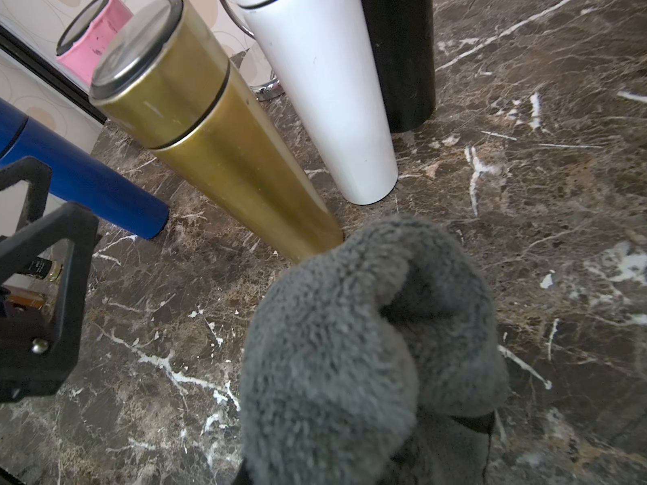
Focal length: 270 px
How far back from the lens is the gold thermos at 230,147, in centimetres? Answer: Maybe 13.9 centimetres.
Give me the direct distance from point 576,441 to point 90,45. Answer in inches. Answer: About 15.7 inches apart.
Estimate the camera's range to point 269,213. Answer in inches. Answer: 7.3 inches, roughly.
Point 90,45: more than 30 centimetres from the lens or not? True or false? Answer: false
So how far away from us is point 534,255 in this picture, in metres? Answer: Estimated at 0.228 metres.
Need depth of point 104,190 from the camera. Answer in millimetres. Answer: Somewhere near 333 millimetres.
